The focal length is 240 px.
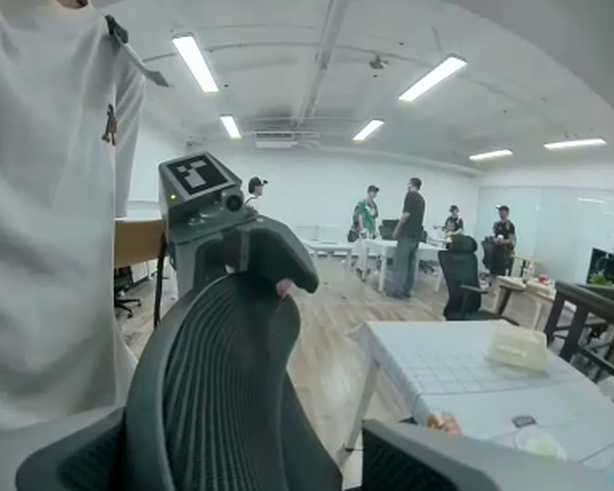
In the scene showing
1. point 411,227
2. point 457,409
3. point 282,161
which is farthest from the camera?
point 282,161

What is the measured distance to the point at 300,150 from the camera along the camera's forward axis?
5.798 meters

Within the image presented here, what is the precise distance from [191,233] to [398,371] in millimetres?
725

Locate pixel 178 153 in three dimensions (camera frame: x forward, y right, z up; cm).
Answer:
(505.2, -282.1, 223.9)

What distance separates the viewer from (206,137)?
5496 millimetres

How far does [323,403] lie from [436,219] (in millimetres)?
5938

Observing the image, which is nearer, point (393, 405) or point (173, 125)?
point (393, 405)

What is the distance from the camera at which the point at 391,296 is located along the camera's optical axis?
3691 millimetres

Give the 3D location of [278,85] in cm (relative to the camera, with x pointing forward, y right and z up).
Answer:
(397.1, -38.5, 277.2)

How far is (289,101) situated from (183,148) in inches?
105.85

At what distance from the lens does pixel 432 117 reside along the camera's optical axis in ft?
17.163

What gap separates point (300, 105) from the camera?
15.660 feet

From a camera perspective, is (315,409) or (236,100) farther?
(236,100)

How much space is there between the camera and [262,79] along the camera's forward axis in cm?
371.9

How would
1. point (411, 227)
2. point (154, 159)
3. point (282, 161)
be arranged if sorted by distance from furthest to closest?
point (282, 161) → point (154, 159) → point (411, 227)

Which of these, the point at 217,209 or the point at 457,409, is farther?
the point at 457,409

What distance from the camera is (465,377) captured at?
25.07 inches

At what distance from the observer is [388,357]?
75.9 cm

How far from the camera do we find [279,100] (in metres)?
4.504

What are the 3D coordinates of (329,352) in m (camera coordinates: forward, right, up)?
(2.022, 0.224, -0.922)

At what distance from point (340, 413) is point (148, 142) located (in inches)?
197.72

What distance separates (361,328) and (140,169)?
4.426 m

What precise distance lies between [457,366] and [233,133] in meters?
5.066
